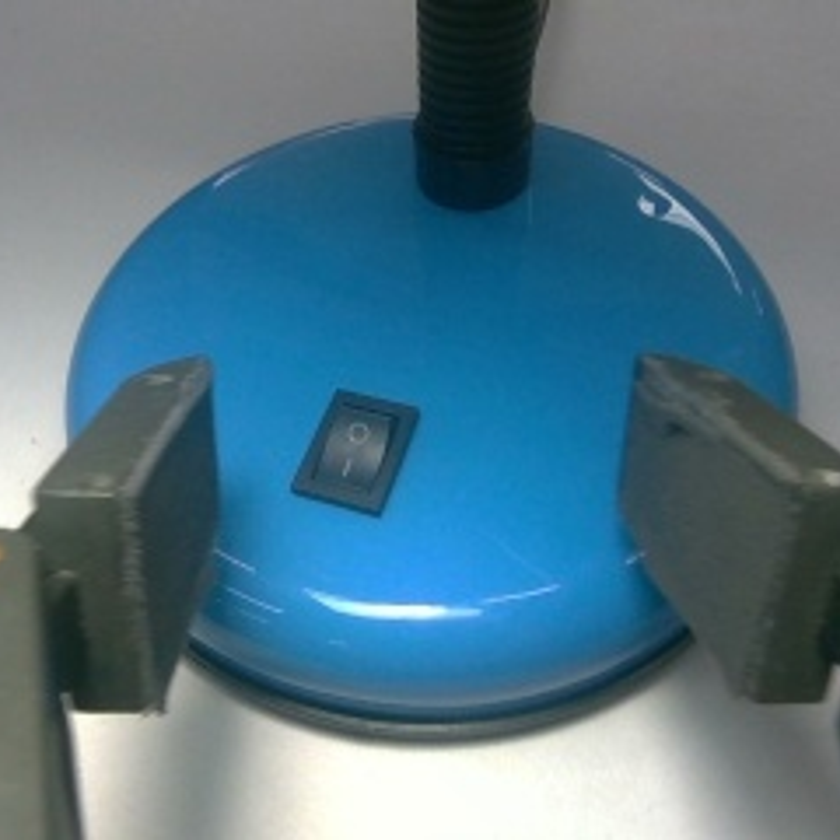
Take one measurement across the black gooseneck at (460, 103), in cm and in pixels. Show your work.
True size: about 2.1 cm
Opposite edges: (422, 102), (530, 105)
Size in pixels = sqrt((530 - 422)^2 + (105 - 102)^2) = 108 px
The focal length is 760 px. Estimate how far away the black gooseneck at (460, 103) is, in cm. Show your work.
Depth = focal length * true size / size in pixels = 760 * 2.1 / 108 = 14.8 cm
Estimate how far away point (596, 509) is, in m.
0.12
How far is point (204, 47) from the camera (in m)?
0.25
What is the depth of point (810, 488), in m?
0.07
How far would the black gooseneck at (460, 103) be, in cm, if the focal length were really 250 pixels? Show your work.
Depth = focal length * true size / size in pixels = 250 * 2.1 / 108 = 4.9 cm
